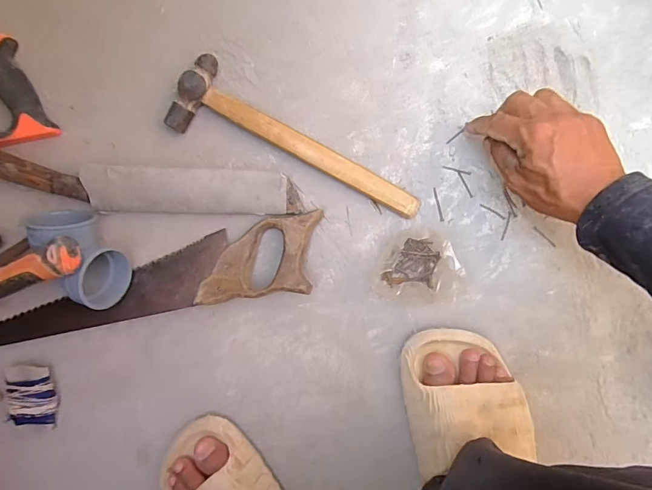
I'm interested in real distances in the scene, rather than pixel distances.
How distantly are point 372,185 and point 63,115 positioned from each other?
35.8 centimetres

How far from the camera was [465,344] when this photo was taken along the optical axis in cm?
47.9

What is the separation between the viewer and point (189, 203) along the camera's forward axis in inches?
18.86

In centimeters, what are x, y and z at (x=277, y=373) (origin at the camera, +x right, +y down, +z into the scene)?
(-5.8, 15.3, 51.4)

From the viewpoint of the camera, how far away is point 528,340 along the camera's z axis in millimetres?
504

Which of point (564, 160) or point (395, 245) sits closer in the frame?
point (564, 160)

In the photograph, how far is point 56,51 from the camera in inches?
19.13

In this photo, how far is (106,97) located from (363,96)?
0.955ft

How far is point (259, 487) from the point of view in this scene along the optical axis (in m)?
0.486

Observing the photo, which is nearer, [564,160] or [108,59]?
[564,160]

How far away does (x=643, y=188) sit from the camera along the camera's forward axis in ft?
1.149

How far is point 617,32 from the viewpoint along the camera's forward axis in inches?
18.93

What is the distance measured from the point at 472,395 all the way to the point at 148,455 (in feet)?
1.274

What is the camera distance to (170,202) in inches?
18.87

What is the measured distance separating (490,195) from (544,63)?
0.516 ft

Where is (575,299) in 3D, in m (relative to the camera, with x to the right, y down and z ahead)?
(0.288, 0.063, 0.501)

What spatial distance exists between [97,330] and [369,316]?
320 mm

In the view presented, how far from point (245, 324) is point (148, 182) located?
0.193 meters

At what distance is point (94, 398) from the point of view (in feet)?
1.713

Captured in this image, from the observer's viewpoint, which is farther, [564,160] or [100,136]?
[100,136]

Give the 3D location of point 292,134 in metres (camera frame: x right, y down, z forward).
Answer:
(-0.037, -0.121, 0.478)
